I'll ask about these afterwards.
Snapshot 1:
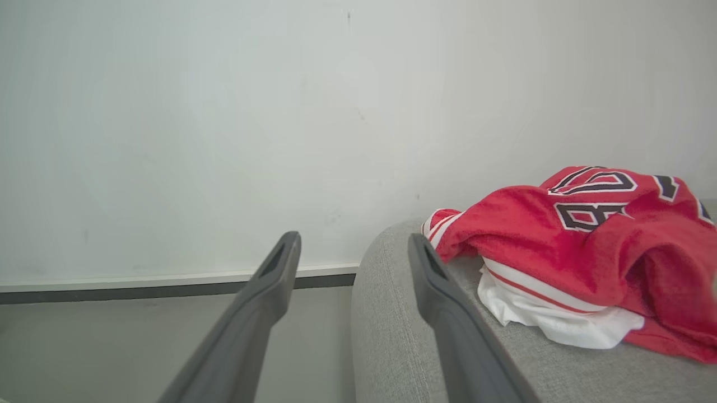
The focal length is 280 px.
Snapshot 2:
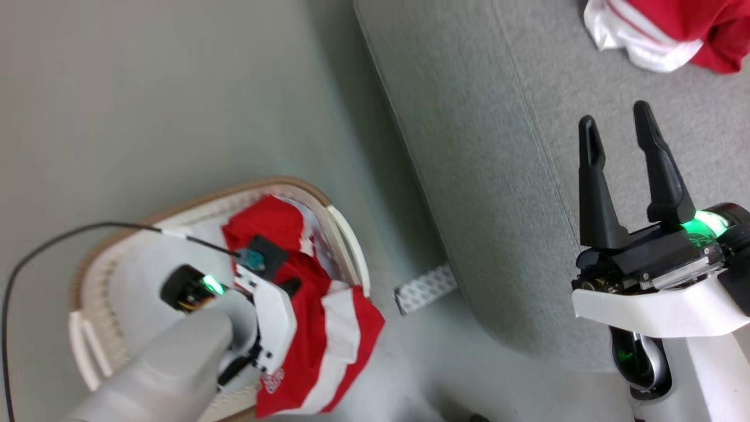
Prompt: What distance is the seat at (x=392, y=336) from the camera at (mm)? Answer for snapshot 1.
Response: 251 millimetres

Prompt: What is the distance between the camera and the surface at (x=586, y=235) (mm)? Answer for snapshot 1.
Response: 205 millimetres

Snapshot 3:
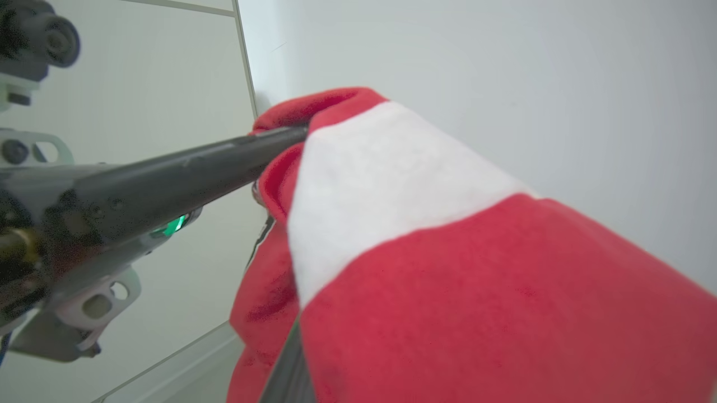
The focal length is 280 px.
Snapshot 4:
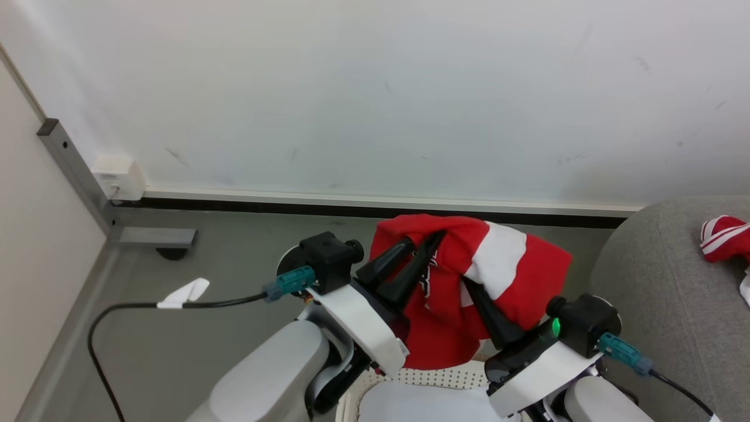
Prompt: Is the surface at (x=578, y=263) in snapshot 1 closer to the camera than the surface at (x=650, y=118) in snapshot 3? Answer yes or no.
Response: yes

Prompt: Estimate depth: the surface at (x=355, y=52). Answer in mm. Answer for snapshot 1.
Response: 458 millimetres

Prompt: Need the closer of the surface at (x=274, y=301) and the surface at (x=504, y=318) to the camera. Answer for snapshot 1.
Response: the surface at (x=274, y=301)

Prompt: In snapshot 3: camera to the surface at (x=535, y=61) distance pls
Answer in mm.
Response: 442 millimetres

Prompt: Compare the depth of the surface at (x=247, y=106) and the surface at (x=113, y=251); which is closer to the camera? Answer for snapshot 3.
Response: the surface at (x=113, y=251)

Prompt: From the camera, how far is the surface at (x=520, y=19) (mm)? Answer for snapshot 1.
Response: 452 millimetres

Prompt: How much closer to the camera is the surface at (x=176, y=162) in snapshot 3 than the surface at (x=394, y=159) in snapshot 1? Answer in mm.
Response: 468 millimetres

